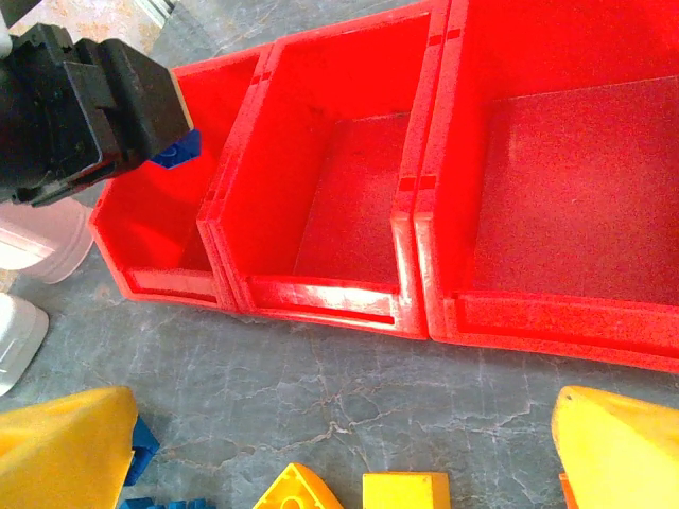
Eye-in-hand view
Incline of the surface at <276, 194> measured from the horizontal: 89 degrees
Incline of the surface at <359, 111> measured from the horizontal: 89 degrees
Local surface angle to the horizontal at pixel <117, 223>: 88 degrees
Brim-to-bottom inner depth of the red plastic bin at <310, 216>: 3.0 inches
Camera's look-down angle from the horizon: 53 degrees
